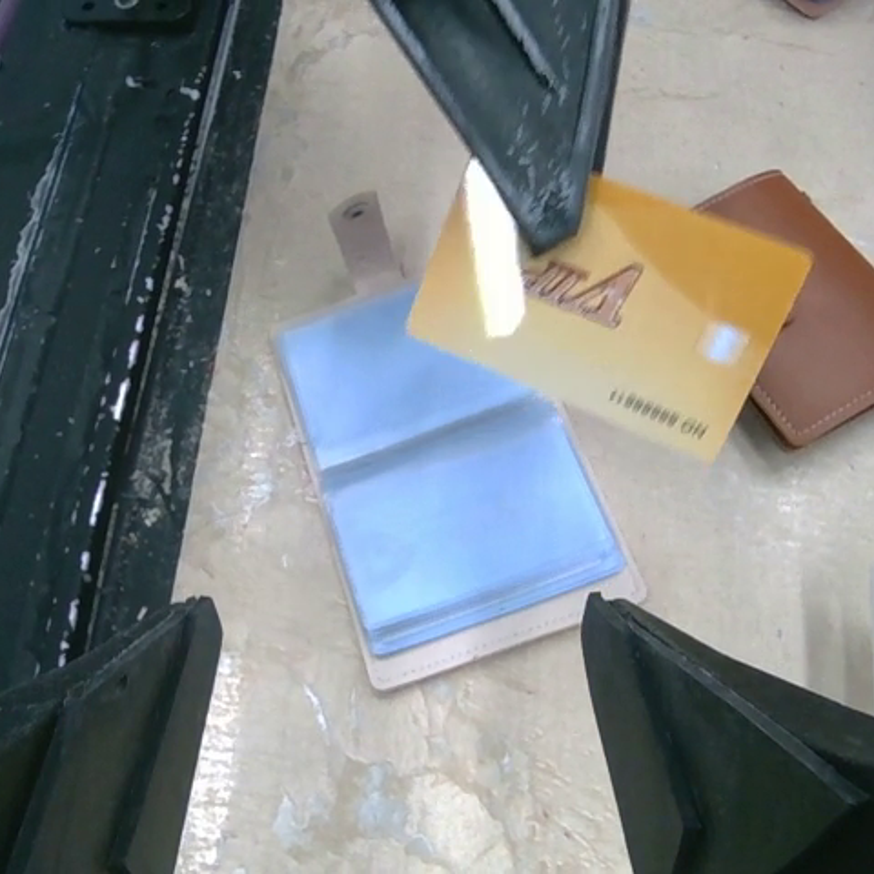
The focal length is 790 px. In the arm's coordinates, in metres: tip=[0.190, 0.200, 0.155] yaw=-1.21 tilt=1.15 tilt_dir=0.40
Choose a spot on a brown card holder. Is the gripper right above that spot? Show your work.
Brown card holder: pixel (854, 350)
Spot straight below the gripper: (439, 650)
Error right in the picture ~ 0.155 m
Error up in the picture ~ 0.105 m
Picture right, in the arm's axes = (cos(yaw), sin(yaw)) = (cos(-1.21), sin(-1.21)) = (0.353, -0.936)
Picture up, in the arm's axes = (-sin(yaw), cos(yaw)) = (0.936, 0.353)
Move = error right * picture right + error up * picture up = 0.155 * (0.353, -0.936) + 0.105 * (0.936, 0.353) = (0.153, -0.108) m
Target = tip + move = (0.190, 0.200) + (0.153, -0.108) = (0.343, 0.092) m
Distance to move = sqrt(0.153**2 + (-0.108)**2) = 0.187 m
Lined up (within 0.02 m)? 0.187 >= 0.02, so no
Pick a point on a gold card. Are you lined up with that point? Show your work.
Gold card: pixel (630, 323)
Spot straight below the gripper: (439, 650)
Error right in the picture ~ 0.053 m
Error up in the picture ~ 0.068 m
Picture right, in the arm's axes = (cos(yaw), sin(yaw)) = (cos(-1.21), sin(-1.21)) = (0.353, -0.936)
Picture up, in the arm's axes = (-sin(yaw), cos(yaw)) = (0.936, 0.353)
Move = error right * picture right + error up * picture up = 0.053 * (0.353, -0.936) + 0.068 * (0.936, 0.353) = (0.082, -0.026) m
Target = tip + move = (0.190, 0.200) + (0.082, -0.026) = (0.272, 0.174) m
Distance to move = sqrt(0.082**2 + (-0.026)**2) = 0.086 m
Lined up (within 0.02 m)? 0.086 >= 0.02, so no
